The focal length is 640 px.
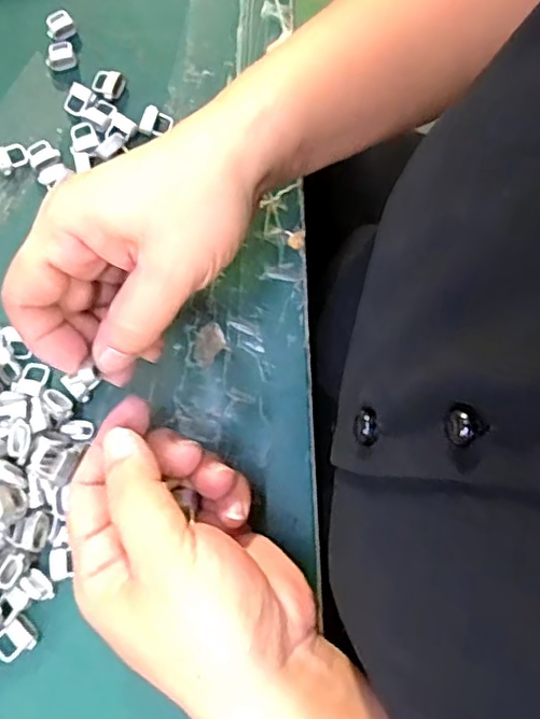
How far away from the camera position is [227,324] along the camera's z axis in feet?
1.041

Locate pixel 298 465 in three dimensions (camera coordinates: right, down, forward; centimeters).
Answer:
(1.3, 4.8, 31.1)

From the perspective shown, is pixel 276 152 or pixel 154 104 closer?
pixel 276 152

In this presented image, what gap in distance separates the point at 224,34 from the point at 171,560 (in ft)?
0.879

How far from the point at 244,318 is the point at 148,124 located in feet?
0.377

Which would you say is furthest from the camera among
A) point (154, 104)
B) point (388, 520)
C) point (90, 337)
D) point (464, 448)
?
point (154, 104)

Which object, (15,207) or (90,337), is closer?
(90,337)

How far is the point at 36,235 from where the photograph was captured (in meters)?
0.230

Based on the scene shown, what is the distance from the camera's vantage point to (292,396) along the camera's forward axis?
316mm

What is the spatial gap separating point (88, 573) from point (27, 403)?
8.9 centimetres

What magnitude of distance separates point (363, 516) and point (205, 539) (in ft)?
0.189

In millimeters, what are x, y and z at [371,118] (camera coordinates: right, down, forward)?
(46, -109, 274)

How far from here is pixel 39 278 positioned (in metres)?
0.233

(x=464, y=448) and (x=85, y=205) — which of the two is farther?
(x=85, y=205)

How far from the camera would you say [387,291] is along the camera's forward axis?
0.218m

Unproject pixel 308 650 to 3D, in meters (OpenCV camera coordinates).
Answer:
(0.014, 0.101, 0.247)

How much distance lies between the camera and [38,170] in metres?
0.319

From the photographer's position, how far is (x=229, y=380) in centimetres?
31.5

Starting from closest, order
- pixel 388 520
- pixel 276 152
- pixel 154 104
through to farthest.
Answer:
pixel 388 520, pixel 276 152, pixel 154 104

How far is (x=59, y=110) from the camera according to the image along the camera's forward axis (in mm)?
327

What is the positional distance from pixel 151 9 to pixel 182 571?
0.289m

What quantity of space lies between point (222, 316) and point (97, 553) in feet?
0.394

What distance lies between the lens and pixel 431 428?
18.9 centimetres
